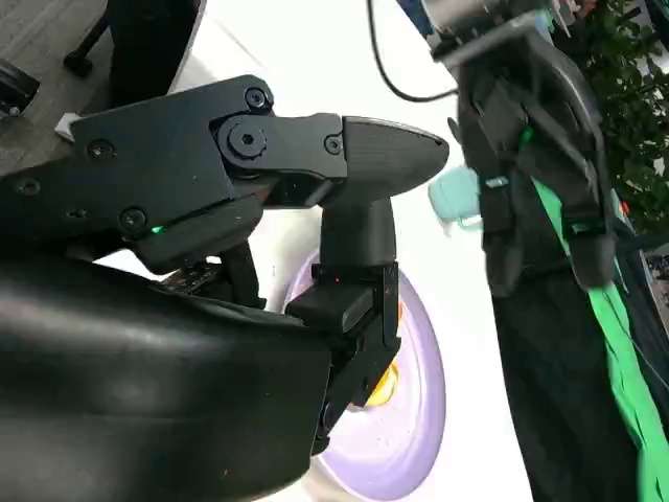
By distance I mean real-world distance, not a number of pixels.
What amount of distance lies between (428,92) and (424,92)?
0.011 m

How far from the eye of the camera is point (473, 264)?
584mm

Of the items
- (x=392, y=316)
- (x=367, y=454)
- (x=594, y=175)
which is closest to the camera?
(x=392, y=316)

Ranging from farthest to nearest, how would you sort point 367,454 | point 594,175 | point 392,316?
point 367,454, point 594,175, point 392,316

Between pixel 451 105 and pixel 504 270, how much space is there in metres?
0.644

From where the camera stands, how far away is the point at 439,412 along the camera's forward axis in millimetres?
333

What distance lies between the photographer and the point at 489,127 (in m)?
0.210

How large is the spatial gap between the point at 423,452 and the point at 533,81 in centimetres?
25.7

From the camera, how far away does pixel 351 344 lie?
11.0 cm

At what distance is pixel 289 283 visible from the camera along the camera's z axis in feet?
0.924

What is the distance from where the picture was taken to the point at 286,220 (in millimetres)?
309

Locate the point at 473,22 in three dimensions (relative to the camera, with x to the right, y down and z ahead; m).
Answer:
(0.069, -0.116, 0.202)

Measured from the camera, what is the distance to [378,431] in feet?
0.960

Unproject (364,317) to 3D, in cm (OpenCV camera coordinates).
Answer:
(0.9, 1.8, 12.0)

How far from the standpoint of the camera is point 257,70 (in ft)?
1.149

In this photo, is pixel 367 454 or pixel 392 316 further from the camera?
pixel 367 454

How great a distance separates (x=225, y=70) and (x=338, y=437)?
283mm

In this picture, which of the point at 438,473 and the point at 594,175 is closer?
the point at 594,175

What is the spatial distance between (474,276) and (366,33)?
1.253 feet

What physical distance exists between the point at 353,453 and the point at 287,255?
13.9 cm

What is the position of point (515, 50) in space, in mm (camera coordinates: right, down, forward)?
(88, -100, 198)

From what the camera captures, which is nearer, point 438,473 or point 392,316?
point 392,316

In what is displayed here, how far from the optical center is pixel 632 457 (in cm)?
63.2
